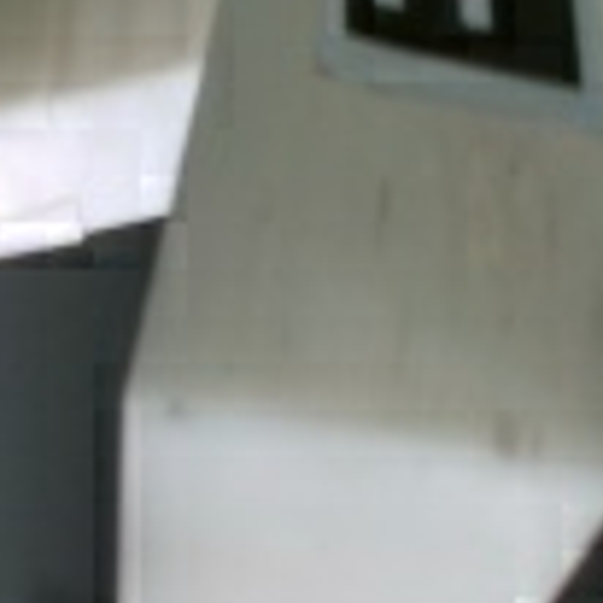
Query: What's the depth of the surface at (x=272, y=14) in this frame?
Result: 7.6cm
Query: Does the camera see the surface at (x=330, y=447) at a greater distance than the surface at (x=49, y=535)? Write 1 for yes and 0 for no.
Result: 0
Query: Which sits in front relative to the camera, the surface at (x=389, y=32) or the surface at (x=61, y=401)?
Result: The surface at (x=389, y=32)
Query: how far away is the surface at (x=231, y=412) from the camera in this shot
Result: 6.5cm
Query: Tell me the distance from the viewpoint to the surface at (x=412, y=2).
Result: 7.9cm
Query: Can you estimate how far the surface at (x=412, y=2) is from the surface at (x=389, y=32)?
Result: 0.3cm
